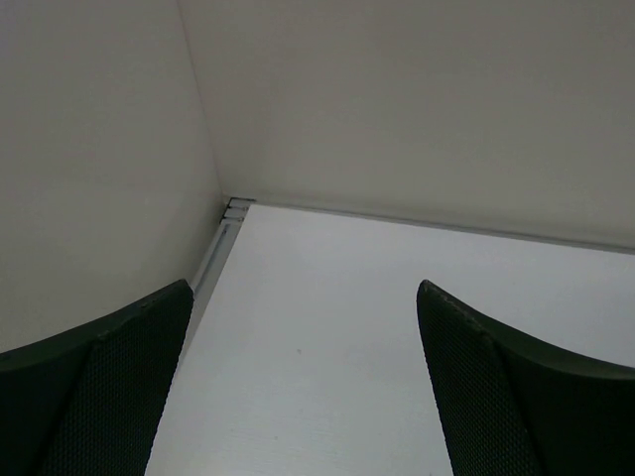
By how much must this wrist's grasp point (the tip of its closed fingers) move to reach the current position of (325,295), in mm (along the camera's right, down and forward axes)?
(19, 66, 460)

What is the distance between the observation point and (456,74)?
0.519 metres

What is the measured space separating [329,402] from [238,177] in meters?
0.434

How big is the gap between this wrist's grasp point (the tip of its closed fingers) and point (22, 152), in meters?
0.312

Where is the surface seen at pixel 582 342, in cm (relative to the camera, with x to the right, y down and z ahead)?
(38.6, 14.7, 56.1)

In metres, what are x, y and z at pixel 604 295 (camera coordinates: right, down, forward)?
(0.462, 0.086, 0.620)

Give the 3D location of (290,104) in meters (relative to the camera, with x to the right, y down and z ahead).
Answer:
(-0.042, -0.210, 0.597)

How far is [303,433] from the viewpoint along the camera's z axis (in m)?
0.472

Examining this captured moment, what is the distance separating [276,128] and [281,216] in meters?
0.165

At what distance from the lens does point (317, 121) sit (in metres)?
0.610

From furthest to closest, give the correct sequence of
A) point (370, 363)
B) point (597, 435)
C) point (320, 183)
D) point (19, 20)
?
point (320, 183) → point (370, 363) → point (19, 20) → point (597, 435)

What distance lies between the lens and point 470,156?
611 mm

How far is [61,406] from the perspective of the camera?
73mm

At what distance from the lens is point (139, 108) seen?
474mm

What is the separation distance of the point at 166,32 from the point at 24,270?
343 mm

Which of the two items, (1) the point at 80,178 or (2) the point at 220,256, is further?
(2) the point at 220,256

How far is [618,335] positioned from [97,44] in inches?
30.29

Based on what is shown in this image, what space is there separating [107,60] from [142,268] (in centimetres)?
26.4

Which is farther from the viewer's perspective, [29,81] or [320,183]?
[320,183]

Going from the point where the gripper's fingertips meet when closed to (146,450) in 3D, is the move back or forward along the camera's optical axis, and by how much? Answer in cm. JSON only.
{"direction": "back", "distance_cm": 4.0}

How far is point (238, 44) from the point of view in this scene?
21.15 inches

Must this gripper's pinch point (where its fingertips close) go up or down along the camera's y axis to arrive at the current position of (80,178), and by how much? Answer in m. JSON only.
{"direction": "up", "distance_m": 0.082}

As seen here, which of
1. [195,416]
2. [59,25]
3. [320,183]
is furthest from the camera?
[320,183]

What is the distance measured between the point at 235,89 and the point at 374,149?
236 mm

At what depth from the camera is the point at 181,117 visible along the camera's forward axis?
0.578 meters

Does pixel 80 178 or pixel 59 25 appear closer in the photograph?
pixel 59 25

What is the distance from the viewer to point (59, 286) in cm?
38.9
